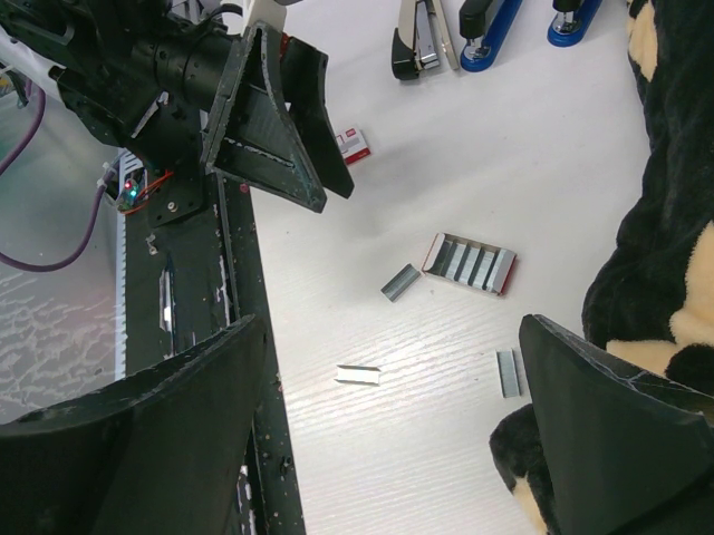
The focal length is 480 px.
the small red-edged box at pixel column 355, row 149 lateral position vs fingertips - Left by 4.2 cm
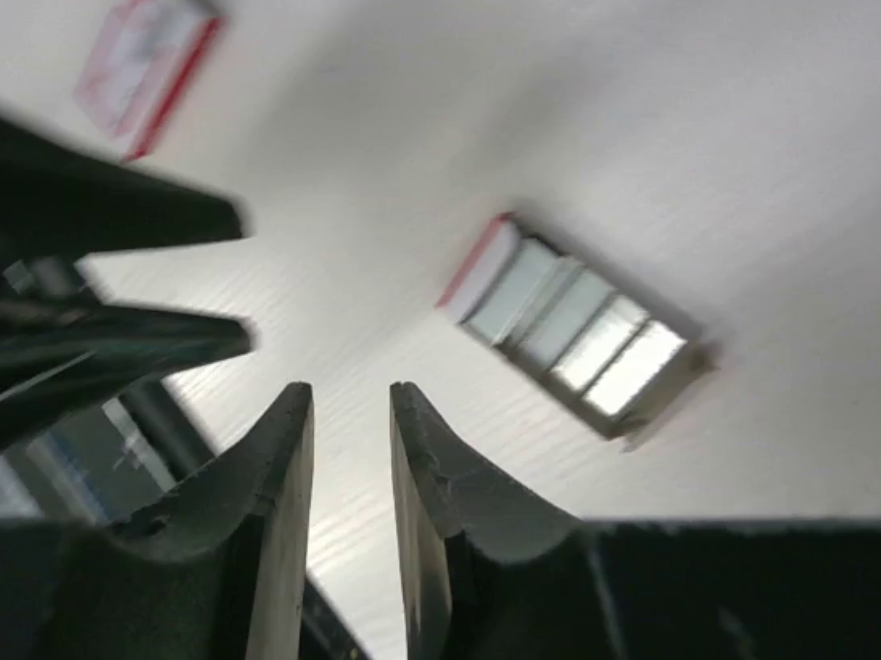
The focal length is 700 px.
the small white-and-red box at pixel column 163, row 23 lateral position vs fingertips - Left by 6.6 cm
